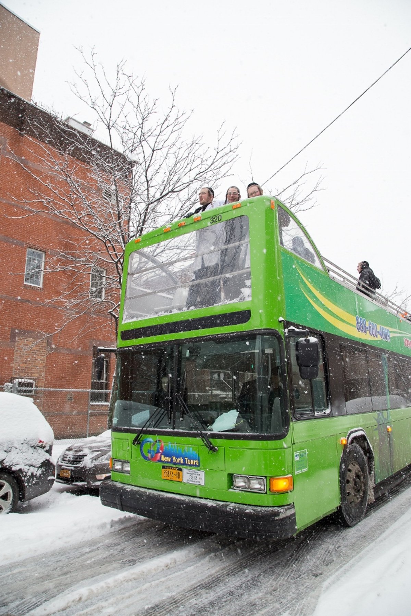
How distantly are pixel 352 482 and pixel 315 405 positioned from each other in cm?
163

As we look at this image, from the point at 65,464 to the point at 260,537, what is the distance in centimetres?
440

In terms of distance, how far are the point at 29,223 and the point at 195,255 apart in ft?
42.3

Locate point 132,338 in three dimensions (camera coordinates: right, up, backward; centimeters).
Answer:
(-93, -39, -530)

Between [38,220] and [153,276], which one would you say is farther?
[38,220]

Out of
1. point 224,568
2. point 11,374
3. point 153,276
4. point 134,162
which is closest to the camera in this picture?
point 224,568

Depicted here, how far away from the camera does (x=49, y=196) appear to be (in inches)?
620

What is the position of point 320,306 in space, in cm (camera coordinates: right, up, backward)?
(145, 2, -524)

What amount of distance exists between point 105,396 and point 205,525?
13456 millimetres

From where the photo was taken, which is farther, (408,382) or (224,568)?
(408,382)

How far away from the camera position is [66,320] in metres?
15.4

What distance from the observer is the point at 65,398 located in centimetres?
1571

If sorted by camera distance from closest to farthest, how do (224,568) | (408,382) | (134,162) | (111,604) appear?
(111,604) → (224,568) → (408,382) → (134,162)

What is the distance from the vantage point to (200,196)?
622 cm

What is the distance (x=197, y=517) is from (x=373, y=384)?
399cm

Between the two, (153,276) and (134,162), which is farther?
(134,162)

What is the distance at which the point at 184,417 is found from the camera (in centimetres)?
446

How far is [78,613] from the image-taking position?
321 centimetres

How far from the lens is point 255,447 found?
12.8 feet

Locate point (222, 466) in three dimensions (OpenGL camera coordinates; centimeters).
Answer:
(17, -157, -409)

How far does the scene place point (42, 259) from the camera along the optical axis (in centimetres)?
1620

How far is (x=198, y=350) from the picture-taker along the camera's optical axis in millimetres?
4559

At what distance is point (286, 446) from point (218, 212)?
2699 millimetres
